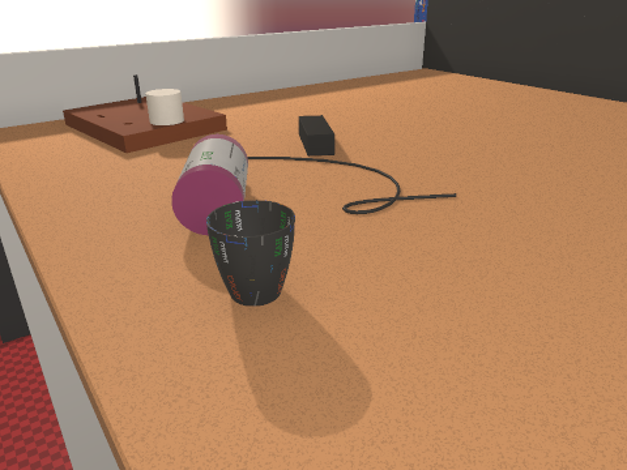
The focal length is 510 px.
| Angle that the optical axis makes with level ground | 27° |
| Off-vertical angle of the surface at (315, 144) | 0° |
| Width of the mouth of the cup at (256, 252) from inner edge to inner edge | 60 millimeters |
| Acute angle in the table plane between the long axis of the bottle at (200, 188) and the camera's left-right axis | 86° |
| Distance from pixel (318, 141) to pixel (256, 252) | 363 millimeters |
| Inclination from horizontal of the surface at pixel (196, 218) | 90° |
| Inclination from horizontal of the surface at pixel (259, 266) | 81° |
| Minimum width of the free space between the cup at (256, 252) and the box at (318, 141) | 299 millimeters |
